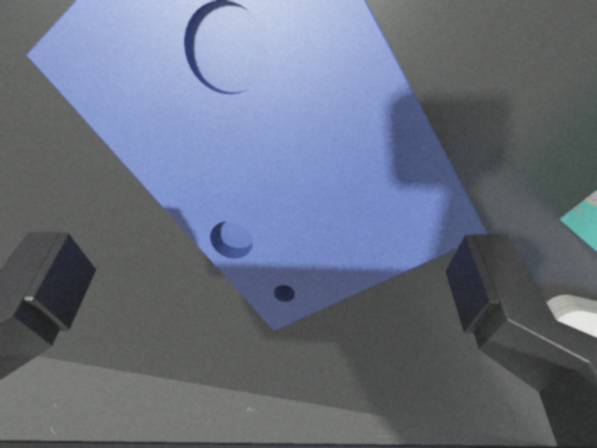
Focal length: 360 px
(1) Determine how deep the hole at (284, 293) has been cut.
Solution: 0.9 centimetres
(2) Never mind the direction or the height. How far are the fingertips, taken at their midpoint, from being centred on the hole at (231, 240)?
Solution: 3.0 centimetres
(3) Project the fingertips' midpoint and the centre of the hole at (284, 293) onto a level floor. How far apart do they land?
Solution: 4.6 centimetres
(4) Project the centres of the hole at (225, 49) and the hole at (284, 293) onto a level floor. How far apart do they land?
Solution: 9.8 centimetres
